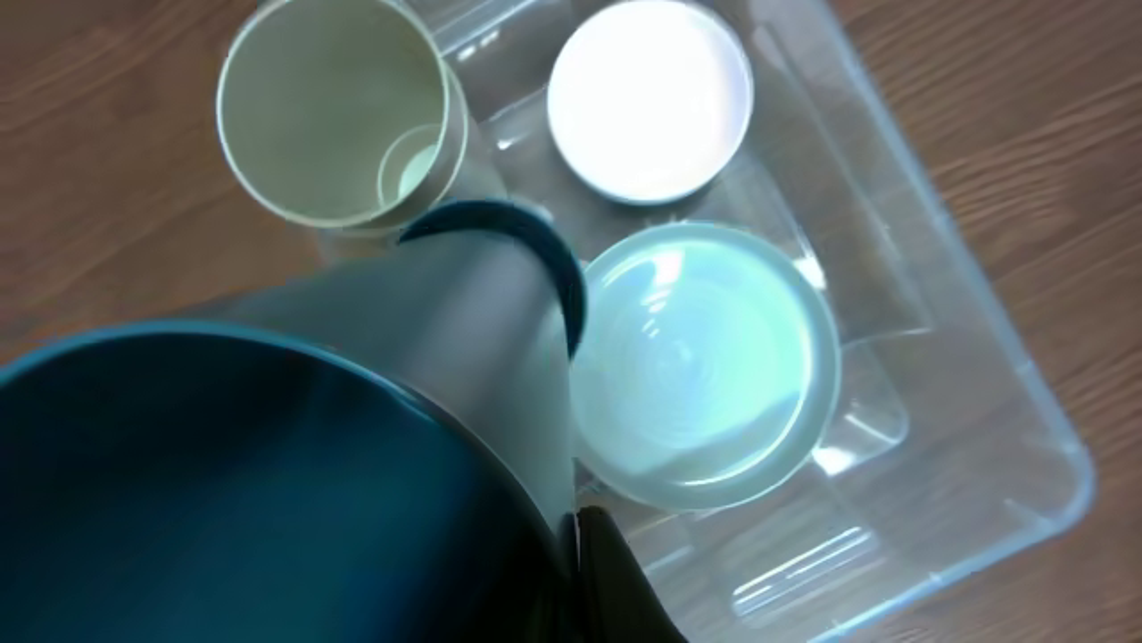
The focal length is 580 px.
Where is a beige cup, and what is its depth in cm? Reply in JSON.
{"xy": [331, 109], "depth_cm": 28.2}
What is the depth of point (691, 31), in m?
0.344
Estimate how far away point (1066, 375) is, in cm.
39.6
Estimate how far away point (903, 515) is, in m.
0.404
